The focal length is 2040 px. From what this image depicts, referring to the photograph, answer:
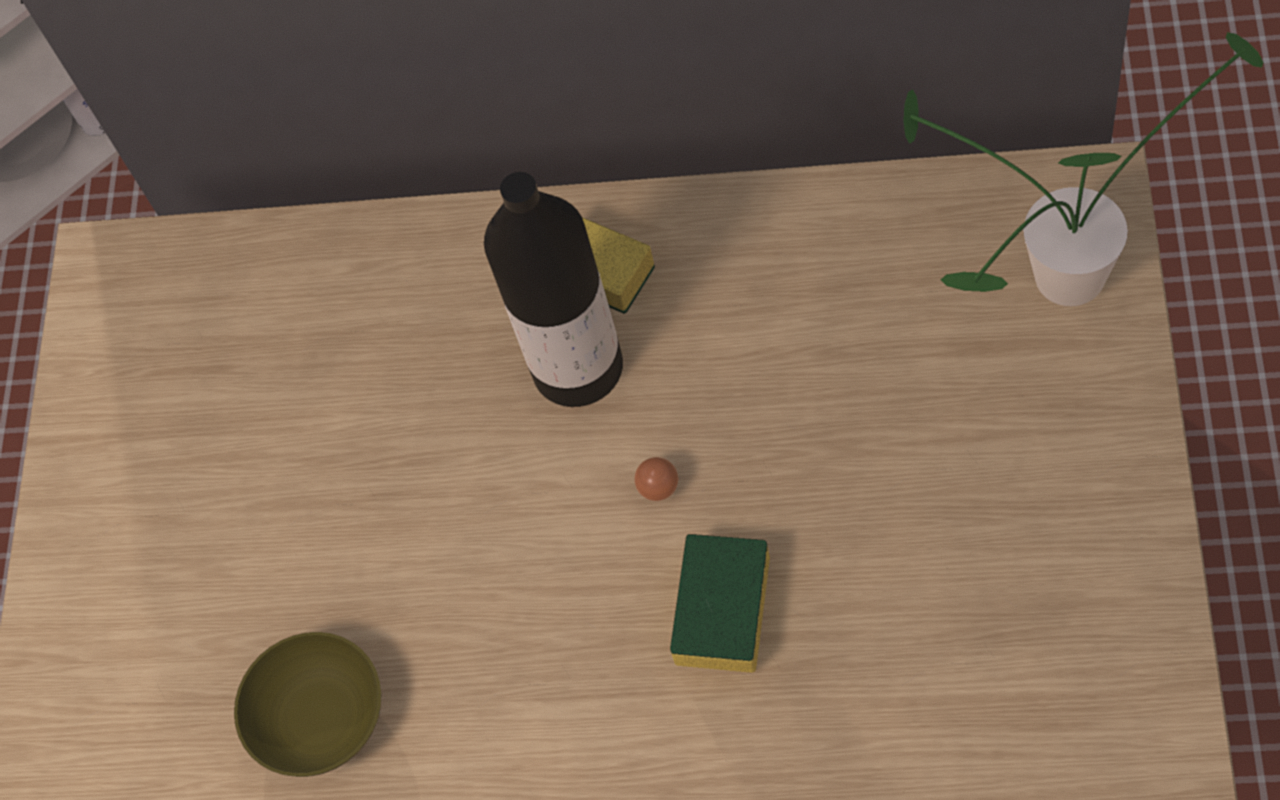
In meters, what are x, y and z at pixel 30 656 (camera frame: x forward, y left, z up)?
(1.865, 0.558, -0.235)

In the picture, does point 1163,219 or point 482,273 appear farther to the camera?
point 1163,219

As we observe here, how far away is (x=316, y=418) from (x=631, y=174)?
1.869 feet

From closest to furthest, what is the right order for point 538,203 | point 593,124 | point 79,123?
1. point 538,203
2. point 593,124
3. point 79,123

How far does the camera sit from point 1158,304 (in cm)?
188.0

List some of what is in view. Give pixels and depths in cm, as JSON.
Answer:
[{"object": "ball", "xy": [656, 479], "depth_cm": 182.3}, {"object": "sponge", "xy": [720, 603], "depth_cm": 176.3}]

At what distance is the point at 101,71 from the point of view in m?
2.158

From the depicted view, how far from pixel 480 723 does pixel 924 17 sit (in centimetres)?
85.5

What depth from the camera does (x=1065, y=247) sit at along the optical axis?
182.6 cm

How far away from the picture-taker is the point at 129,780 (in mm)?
1798

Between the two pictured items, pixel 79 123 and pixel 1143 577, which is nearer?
pixel 1143 577

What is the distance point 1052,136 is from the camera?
227.6 cm

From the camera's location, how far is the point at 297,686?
1.813 m

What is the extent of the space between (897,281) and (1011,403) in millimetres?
166

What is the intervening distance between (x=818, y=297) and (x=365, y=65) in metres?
0.570

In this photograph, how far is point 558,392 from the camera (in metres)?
1.886

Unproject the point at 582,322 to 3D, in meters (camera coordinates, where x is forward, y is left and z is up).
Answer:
(1.785, 0.050, 0.068)

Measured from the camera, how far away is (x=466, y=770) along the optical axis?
176.2 centimetres
